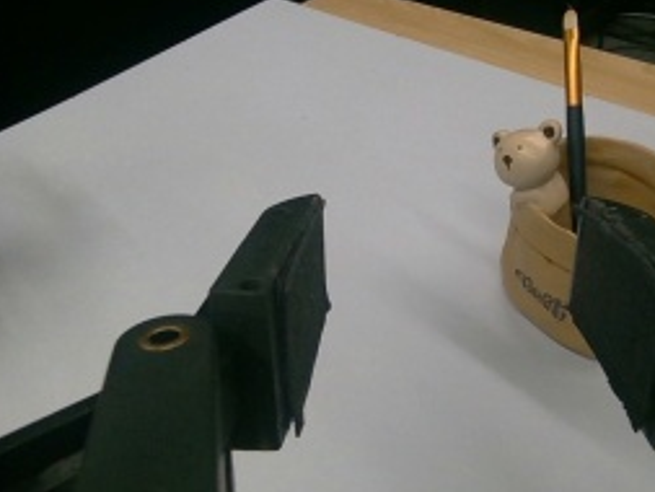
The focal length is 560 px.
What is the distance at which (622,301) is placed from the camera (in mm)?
80

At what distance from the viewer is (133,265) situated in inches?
14.92

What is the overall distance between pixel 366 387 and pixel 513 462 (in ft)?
0.254

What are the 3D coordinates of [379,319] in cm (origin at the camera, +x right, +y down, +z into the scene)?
(2.9, 4.0, 30.4)

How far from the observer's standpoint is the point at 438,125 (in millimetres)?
414

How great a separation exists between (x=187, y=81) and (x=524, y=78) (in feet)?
1.012

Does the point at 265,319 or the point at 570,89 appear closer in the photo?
the point at 265,319

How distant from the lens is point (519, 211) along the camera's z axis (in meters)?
0.235

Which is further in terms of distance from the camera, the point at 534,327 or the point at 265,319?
the point at 534,327

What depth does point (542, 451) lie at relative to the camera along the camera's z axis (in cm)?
23.3

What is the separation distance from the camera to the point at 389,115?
0.436 metres

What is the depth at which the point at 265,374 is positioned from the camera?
0.257 ft

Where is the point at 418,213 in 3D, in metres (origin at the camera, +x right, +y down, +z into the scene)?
(0.058, -0.021, 0.354)

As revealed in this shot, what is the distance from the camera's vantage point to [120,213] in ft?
1.384

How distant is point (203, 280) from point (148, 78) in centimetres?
29.2

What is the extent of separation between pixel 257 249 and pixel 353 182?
0.306 metres

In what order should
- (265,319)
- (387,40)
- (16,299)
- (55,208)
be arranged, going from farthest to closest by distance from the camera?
(387,40) > (55,208) > (16,299) > (265,319)

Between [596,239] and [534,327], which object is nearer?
[596,239]

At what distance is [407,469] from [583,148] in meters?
0.161

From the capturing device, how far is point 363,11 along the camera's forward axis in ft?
2.039

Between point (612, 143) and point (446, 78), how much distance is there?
234mm

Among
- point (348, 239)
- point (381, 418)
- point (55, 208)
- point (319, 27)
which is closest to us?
point (381, 418)

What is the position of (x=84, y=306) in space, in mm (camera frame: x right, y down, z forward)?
(-144, 36, 363)
